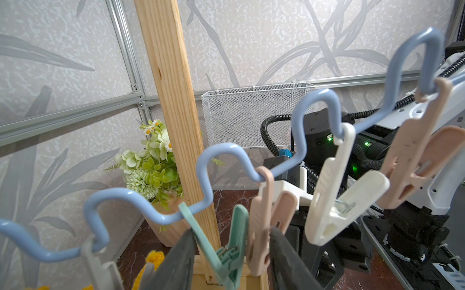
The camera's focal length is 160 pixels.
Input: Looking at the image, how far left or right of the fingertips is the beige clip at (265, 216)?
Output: 19 millimetres right
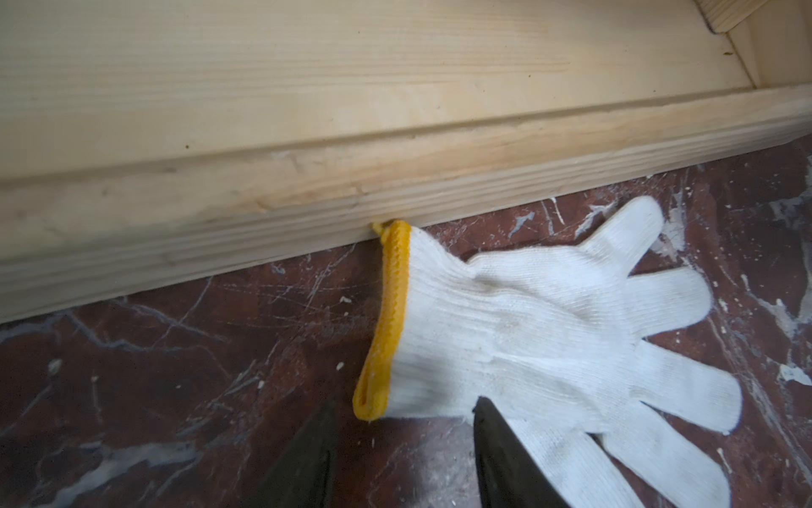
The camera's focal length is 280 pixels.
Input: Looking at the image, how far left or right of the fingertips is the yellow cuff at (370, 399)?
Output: 13 millimetres left
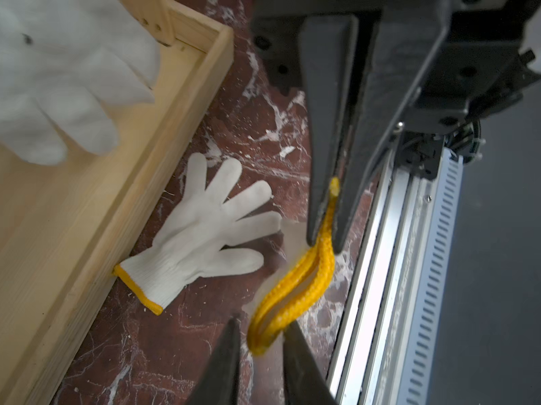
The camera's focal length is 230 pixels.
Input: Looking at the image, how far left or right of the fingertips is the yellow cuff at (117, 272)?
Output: 164 millimetres left
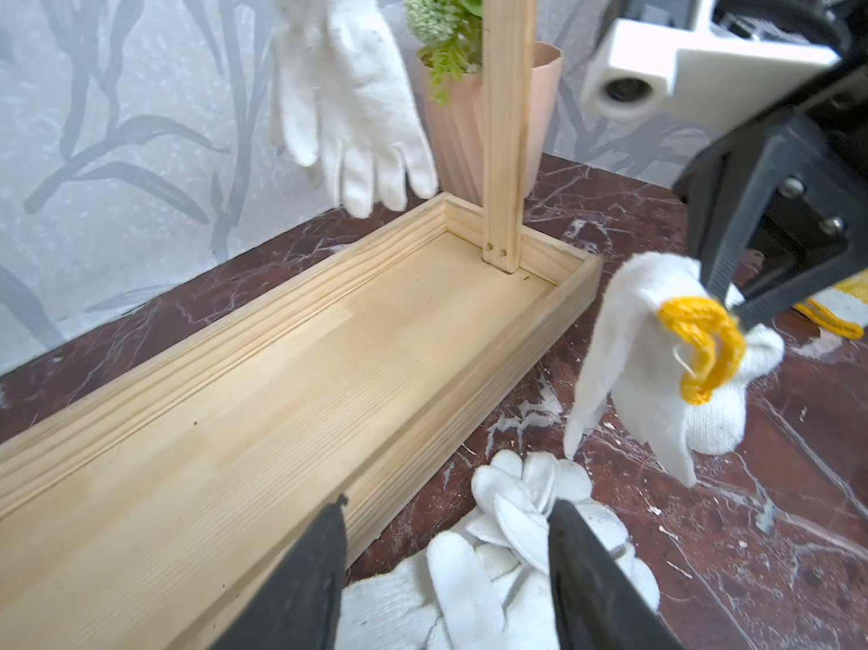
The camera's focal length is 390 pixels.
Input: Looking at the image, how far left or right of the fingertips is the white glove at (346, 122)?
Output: 68 millimetres left
